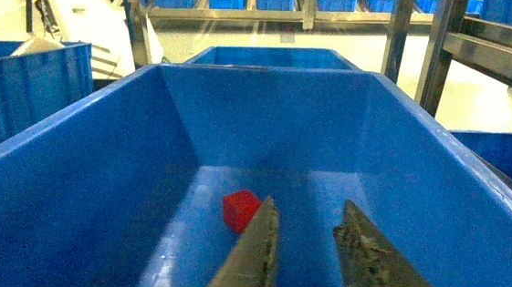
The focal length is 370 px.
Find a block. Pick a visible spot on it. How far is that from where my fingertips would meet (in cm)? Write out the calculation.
Where the fingertips would meet: pixel (307, 213), depth ≈ 10.1 cm
Block: pixel (241, 210), depth ≈ 43.3 cm
Forward = object depth - fingertip depth = 43.3 - 10.1 = 33.2 cm
Right of the fingertips ≈ -4.9 cm
Down from the fingertips ≈ 7.1 cm
Straight-line distance = √(forward² + right² + down²) = √(33.2² + (-4.9)² + 7.1²) = 34.3 cm
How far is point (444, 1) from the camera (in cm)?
82.7
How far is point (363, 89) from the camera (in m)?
0.54
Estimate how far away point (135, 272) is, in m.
0.38
